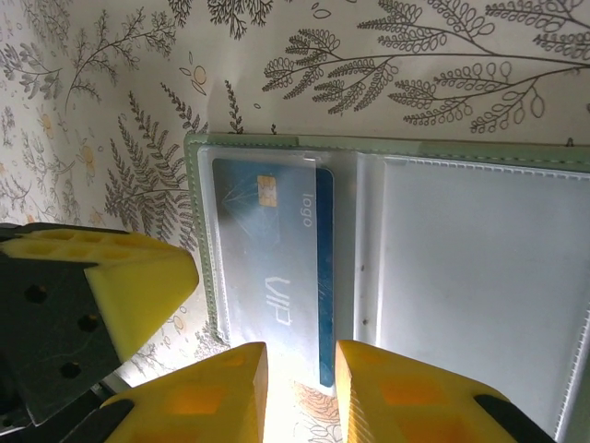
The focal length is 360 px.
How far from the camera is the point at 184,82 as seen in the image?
0.510 ft

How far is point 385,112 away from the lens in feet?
0.348

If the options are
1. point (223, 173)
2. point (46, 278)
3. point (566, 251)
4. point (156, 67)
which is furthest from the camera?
point (156, 67)

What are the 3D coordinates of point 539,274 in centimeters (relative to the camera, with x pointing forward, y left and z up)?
(8.7, -5.9, -1.3)

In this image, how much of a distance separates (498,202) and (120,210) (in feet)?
0.689

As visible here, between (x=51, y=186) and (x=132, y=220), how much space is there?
0.119 metres

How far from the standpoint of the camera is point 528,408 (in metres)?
0.097

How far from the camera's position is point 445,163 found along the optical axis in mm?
93

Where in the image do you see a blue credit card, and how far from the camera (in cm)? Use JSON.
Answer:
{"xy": [263, 277], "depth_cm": 14.3}

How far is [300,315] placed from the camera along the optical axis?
0.136m

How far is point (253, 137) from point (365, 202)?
5.5 centimetres

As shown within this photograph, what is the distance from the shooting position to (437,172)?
9.5cm

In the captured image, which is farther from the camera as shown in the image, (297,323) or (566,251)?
(297,323)

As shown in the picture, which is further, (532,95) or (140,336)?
(140,336)

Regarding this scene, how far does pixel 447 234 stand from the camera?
98mm

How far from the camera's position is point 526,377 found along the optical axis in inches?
3.75

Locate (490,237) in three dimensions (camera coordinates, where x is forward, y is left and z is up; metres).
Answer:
(0.091, -0.049, -0.004)

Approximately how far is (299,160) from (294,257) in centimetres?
3.5
